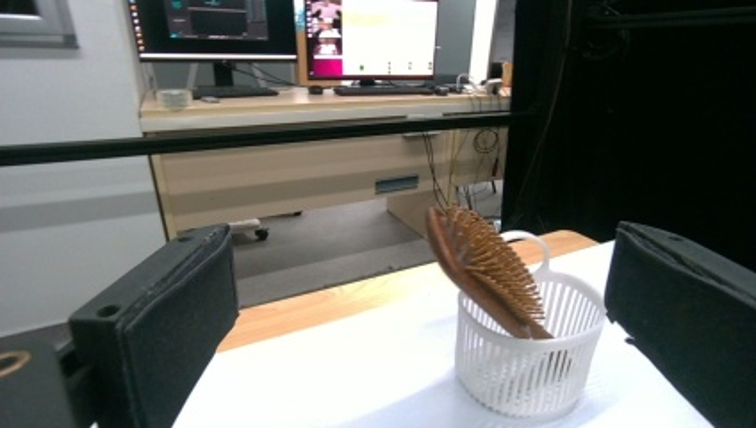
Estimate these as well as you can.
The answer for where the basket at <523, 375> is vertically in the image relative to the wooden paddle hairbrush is down.
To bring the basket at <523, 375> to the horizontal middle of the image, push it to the left.
